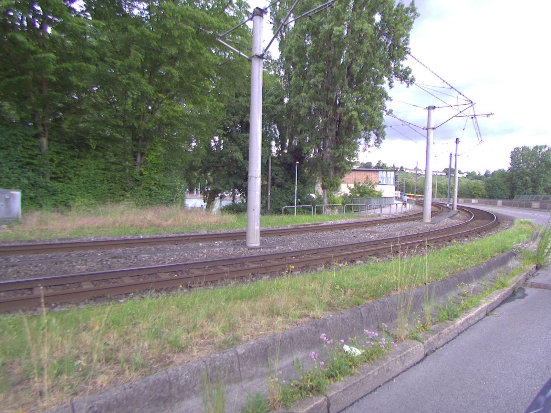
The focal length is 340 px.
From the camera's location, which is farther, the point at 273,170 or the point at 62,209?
the point at 273,170

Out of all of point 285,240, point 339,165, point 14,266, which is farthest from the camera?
point 339,165

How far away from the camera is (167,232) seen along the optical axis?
41.6 ft

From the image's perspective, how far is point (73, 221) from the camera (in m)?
12.4

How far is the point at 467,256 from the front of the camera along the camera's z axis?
745 cm

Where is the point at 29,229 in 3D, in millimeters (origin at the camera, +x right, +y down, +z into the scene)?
(-8027, 707, 11636)

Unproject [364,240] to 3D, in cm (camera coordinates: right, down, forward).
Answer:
(300, 110, 1138)

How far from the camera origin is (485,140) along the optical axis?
3118 centimetres

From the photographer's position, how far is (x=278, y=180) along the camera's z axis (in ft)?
89.3

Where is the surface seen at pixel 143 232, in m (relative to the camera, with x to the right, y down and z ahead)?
(-4.59, 0.87, 12.23)

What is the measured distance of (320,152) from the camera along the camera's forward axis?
26107 millimetres

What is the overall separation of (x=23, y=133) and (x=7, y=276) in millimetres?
10307

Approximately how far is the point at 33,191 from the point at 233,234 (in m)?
9.23

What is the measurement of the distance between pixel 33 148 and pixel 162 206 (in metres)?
5.74

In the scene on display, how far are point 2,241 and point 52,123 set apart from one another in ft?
32.2

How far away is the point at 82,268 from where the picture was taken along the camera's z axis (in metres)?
6.93

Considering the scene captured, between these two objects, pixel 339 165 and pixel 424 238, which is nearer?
pixel 424 238

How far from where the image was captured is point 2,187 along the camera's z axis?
13789 mm

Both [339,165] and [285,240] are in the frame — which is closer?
[285,240]

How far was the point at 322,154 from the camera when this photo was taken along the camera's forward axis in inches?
1024

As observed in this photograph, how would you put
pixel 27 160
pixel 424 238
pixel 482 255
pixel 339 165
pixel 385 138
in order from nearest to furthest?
pixel 482 255 → pixel 424 238 → pixel 27 160 → pixel 339 165 → pixel 385 138

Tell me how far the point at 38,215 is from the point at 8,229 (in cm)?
101

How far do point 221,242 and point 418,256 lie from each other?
5444 millimetres
